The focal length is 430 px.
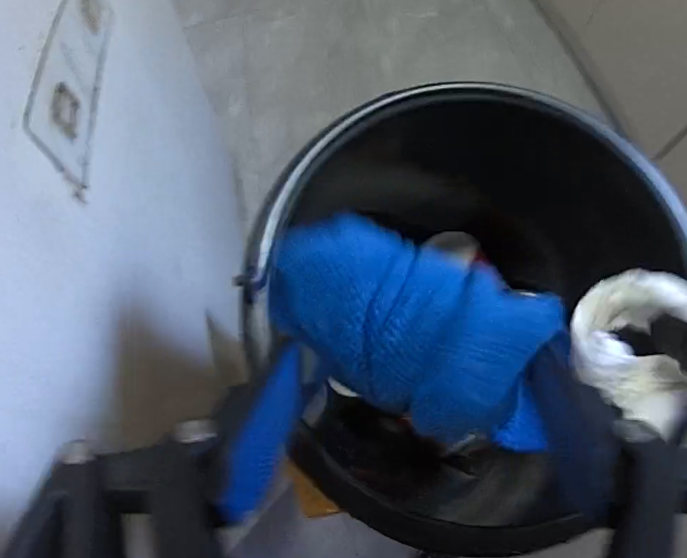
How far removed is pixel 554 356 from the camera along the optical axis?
0.10m

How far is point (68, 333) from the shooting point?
0.643 ft

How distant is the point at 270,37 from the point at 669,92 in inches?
41.75

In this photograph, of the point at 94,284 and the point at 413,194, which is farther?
the point at 413,194

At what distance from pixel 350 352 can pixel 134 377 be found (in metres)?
0.19

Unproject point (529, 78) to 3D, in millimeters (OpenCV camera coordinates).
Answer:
(505, -553, 1015)

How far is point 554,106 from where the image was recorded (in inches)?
7.98

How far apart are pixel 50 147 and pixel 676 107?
1098 mm

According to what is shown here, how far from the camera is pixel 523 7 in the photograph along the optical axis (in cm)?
110.5

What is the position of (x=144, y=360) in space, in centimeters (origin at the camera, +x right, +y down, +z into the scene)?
(-14.5, 6.1, 28.5)

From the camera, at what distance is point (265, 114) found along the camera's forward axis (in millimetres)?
988

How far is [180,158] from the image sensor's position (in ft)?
1.60

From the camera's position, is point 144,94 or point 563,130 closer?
point 563,130

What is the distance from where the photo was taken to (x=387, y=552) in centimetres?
72.1

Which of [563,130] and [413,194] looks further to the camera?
[413,194]

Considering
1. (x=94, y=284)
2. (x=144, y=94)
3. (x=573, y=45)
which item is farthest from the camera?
(x=573, y=45)

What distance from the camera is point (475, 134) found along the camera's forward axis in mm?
240

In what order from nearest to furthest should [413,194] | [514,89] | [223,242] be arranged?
[514,89] → [413,194] → [223,242]

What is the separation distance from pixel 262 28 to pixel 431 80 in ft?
1.71

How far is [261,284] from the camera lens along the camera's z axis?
179 mm

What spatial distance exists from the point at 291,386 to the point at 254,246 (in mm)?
94

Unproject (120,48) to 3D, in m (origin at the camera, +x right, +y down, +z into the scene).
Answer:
(-0.210, -0.196, 0.310)

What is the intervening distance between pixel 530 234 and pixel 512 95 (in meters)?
0.13
